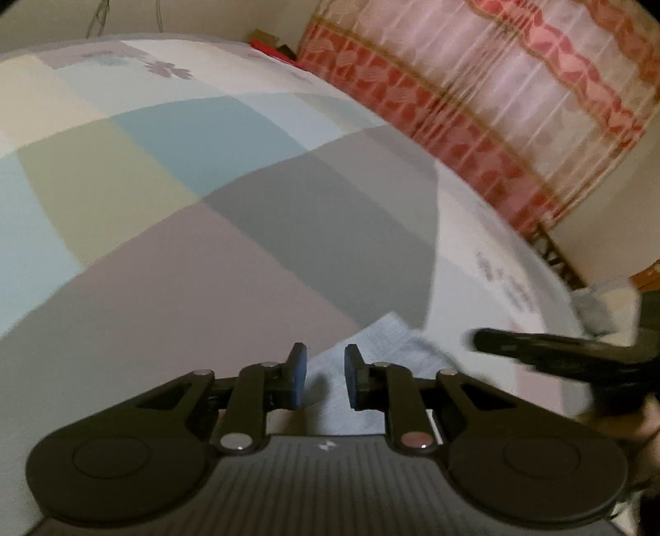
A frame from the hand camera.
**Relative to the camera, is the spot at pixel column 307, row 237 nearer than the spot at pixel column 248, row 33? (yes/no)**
yes

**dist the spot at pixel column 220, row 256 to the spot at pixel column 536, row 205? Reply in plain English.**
The 3D distance between the spot at pixel column 220, row 256 and the spot at pixel column 536, row 205 comes to 7.1 ft.

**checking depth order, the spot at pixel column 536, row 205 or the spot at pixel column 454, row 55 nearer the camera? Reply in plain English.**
Of the two, the spot at pixel column 536, row 205 and the spot at pixel column 454, row 55, the one nearest the camera is the spot at pixel column 454, row 55.

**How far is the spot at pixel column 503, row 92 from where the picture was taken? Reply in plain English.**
The image puts the spot at pixel column 503, row 92 at a depth of 4.6 ft.

